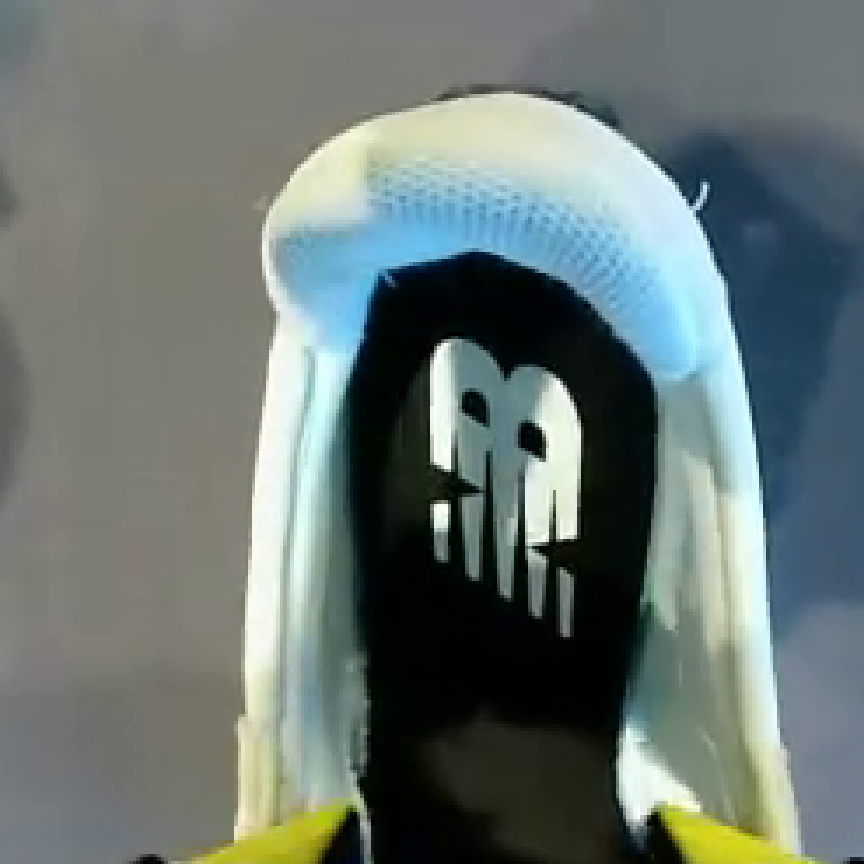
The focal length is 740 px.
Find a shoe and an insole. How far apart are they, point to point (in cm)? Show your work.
Shoe: pixel (508, 578), depth ≈ 14.6 cm
Insole: pixel (501, 411), depth ≈ 13.6 cm
Difference in the image plane ≈ 3.2 cm
Depth difference = 14.6 − 13.6 = 1.0 cm
Straight-line distance = √(difference in the image plane² + depth difference²) = √(3.2² + 1.0²) = 3.4 cm
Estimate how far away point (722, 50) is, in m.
0.151
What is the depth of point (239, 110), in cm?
16.0
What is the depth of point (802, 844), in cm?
20.6
